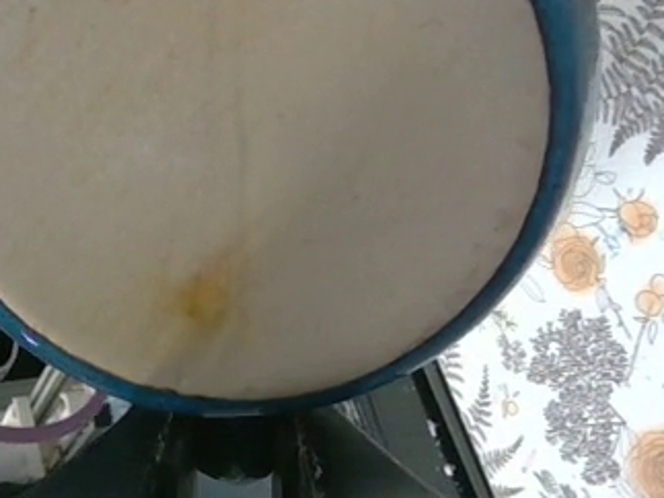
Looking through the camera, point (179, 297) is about 0.093m away.
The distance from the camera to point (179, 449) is 0.096m.
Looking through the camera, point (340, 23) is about 0.082m away.
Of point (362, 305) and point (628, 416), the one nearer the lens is point (362, 305).
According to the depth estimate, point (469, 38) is 0.085m from the camera.
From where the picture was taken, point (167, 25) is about 0.080m away.
